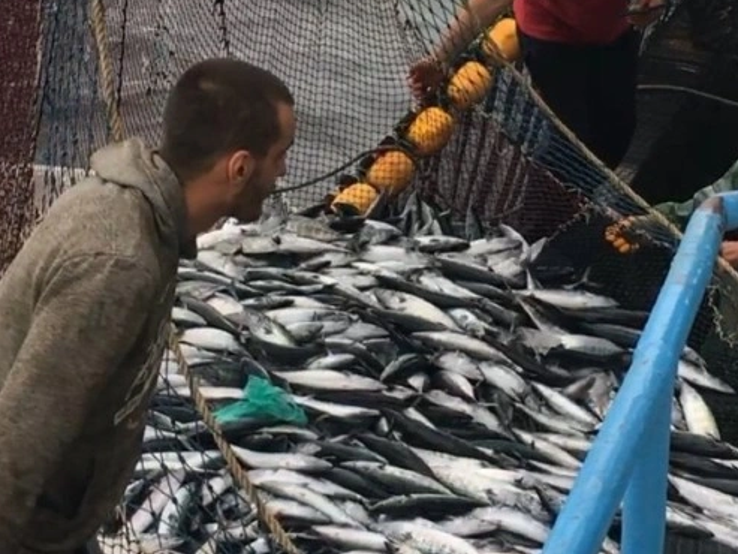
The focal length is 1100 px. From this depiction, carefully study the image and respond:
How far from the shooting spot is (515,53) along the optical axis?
673cm

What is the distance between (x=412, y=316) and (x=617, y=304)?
112 cm

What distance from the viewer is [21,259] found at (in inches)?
88.4

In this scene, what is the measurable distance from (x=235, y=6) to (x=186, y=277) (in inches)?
180

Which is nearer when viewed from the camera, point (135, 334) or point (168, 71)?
point (135, 334)

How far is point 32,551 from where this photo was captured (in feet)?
7.88

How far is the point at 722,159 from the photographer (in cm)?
697

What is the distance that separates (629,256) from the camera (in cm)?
562

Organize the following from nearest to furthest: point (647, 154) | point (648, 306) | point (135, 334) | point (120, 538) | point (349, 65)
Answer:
point (135, 334)
point (120, 538)
point (648, 306)
point (647, 154)
point (349, 65)

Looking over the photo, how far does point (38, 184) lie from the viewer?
4.74 meters

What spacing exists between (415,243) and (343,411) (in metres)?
1.62

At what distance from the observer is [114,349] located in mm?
2145

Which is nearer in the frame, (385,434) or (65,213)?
(65,213)

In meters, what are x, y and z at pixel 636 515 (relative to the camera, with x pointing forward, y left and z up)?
(1.96, -0.47, -0.42)

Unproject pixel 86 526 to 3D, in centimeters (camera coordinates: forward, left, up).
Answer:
(249, 65, -57)

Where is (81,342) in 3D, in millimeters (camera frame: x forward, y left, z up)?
(2094, 552, -125)

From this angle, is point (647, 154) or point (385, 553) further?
point (647, 154)

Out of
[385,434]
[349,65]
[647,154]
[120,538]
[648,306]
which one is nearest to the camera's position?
[120,538]

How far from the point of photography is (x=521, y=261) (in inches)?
236

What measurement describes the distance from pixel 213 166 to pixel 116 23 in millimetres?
4974

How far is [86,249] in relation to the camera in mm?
2113

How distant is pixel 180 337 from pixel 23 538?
8.97 feet

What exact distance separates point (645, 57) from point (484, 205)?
1.72 meters
